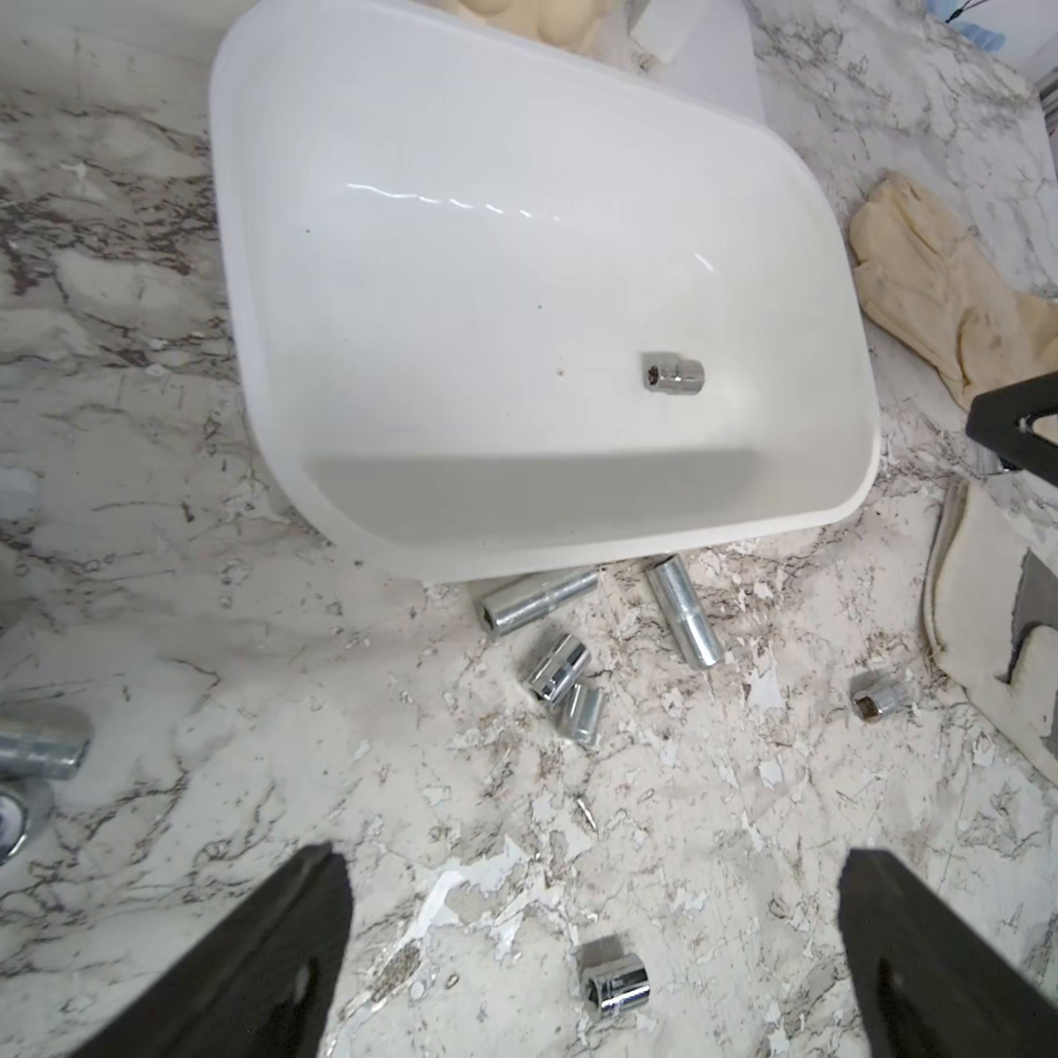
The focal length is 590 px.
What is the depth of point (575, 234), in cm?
27.3
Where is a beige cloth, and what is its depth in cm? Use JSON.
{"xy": [992, 336], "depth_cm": 43.6}
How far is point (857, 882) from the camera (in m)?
0.089
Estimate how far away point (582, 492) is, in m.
0.257
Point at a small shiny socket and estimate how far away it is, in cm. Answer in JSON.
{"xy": [562, 663], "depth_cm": 22.8}
